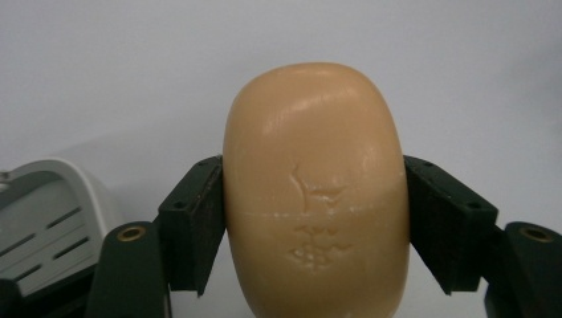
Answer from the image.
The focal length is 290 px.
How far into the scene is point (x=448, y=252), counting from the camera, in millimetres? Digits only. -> 71
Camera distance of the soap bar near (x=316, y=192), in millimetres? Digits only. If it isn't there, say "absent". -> 75
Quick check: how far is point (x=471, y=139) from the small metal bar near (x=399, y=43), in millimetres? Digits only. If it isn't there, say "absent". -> absent
